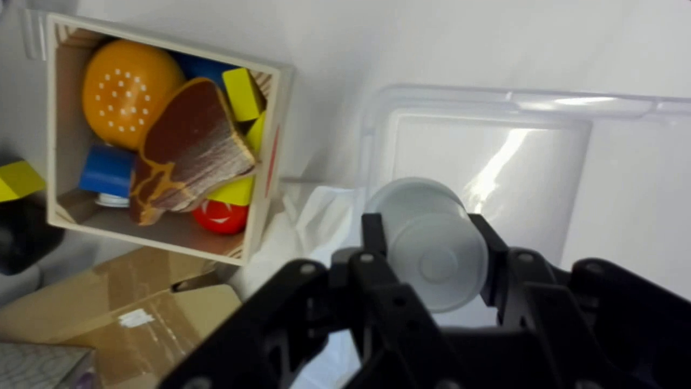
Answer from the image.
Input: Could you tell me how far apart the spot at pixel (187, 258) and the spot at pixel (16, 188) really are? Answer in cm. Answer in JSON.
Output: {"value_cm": 13.4}
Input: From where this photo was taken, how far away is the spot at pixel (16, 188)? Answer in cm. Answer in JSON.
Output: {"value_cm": 29.0}
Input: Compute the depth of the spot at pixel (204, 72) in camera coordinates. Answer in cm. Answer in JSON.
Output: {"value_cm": 25.2}
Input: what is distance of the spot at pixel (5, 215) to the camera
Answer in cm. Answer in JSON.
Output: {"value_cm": 28.5}
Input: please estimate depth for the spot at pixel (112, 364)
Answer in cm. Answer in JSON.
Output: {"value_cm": 30.5}
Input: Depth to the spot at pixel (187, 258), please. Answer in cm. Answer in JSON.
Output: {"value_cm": 29.3}
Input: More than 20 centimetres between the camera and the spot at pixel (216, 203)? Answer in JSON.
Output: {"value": true}
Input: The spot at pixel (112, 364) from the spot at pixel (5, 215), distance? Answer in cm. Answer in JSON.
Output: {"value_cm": 13.4}
